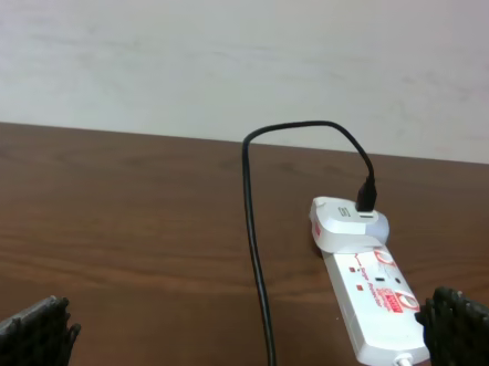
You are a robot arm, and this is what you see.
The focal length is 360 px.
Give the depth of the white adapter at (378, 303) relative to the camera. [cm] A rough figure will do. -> approximately 30 cm
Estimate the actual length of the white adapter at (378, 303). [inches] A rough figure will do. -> approximately 6 in
